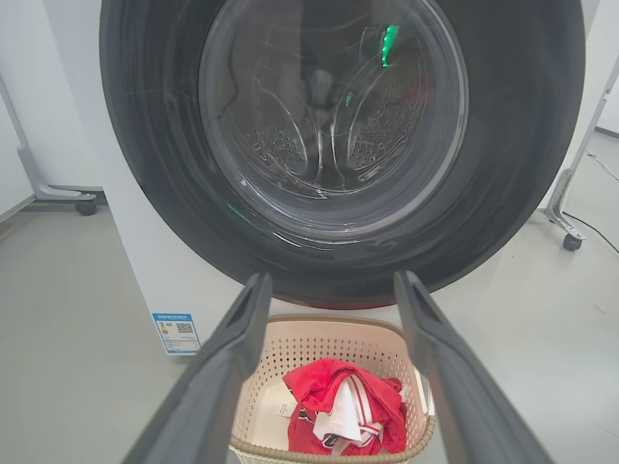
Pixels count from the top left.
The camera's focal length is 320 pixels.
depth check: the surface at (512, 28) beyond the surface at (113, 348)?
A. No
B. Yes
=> A.
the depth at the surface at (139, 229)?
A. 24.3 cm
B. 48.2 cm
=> B.
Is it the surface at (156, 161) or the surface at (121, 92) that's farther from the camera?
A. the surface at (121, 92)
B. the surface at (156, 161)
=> B.
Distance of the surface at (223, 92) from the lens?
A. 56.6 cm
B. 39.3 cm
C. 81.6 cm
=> B.
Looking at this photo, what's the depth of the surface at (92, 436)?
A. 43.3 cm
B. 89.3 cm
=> A.
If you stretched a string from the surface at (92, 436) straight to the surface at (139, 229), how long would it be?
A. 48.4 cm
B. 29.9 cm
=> B.
